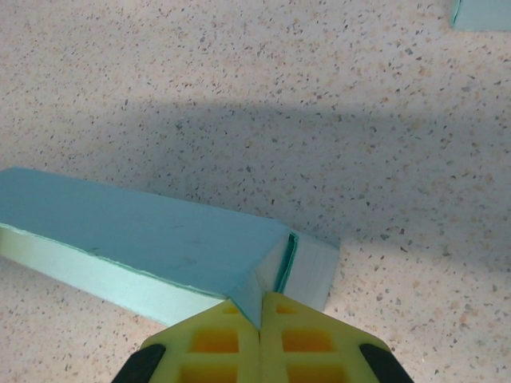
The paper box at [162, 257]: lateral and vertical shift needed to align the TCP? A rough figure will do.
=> You'd go 3cm left and 1cm up.
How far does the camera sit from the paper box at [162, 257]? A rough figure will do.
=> About 10cm.
